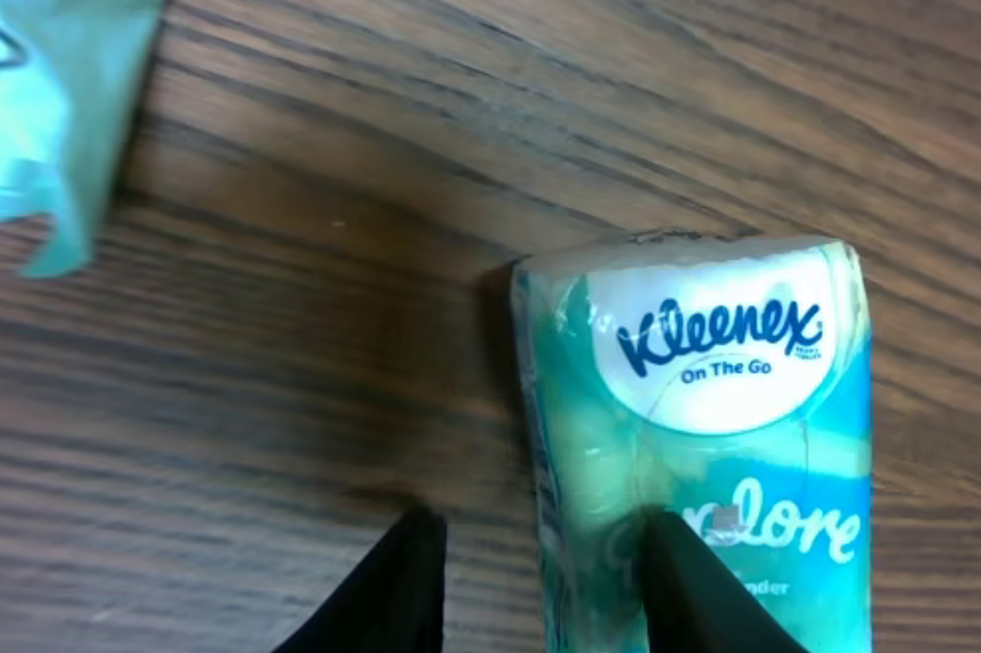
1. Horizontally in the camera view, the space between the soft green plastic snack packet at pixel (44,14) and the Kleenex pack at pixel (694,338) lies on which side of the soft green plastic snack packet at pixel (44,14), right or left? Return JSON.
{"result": "right"}
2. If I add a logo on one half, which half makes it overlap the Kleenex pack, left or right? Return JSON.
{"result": "right"}
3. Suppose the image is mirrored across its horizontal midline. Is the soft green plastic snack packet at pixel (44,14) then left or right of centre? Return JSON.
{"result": "left"}
